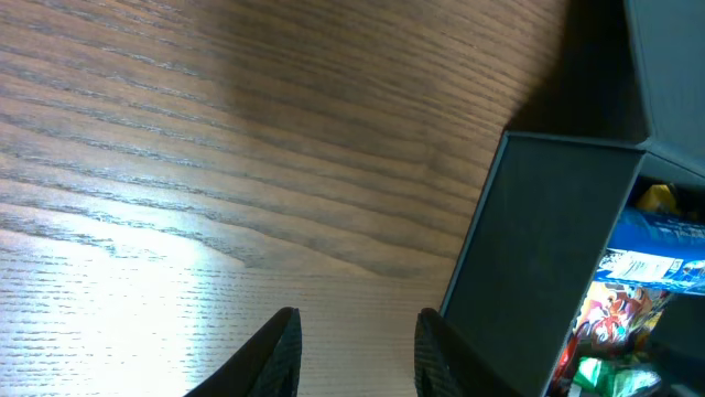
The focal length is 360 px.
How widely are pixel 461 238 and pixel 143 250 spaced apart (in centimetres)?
18.0

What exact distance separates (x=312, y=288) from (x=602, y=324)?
17.6cm

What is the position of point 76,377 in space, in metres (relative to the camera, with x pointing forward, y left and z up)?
(0.172, 0.136, -0.086)

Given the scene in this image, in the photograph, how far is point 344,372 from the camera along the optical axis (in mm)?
226

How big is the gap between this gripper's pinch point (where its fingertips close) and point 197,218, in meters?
0.110

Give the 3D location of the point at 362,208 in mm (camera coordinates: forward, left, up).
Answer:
(201, -4, -5)

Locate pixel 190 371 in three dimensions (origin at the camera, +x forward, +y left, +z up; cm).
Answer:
(19.1, 8.9, -9.2)

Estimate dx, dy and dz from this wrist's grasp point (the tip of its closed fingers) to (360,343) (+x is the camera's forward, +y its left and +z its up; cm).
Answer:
(13.0, -0.4, -5.7)

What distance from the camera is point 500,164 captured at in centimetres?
22.2

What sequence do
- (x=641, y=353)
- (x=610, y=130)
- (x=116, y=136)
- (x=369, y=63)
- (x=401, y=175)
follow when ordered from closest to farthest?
(x=116, y=136), (x=369, y=63), (x=401, y=175), (x=641, y=353), (x=610, y=130)

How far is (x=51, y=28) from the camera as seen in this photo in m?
0.136

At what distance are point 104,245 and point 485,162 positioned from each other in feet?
0.686

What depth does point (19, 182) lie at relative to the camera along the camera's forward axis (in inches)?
5.70

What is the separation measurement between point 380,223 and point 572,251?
9.7cm

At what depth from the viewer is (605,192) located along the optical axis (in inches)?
6.34

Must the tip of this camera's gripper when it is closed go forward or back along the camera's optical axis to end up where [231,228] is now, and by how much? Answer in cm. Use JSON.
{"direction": "forward", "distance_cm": 8.4}

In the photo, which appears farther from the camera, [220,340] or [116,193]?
[220,340]

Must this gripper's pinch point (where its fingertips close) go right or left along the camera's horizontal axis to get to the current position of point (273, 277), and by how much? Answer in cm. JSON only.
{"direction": "left", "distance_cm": 4.4}

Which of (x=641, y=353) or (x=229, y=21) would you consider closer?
(x=229, y=21)

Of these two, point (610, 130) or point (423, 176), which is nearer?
point (423, 176)

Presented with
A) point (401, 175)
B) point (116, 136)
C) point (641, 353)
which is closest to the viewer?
point (116, 136)

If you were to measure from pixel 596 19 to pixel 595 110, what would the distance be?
5.8cm

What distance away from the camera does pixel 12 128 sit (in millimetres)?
140

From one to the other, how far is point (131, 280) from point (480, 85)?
0.693ft

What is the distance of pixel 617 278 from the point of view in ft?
0.581

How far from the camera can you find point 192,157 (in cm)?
16.5

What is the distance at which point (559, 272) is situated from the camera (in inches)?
6.81
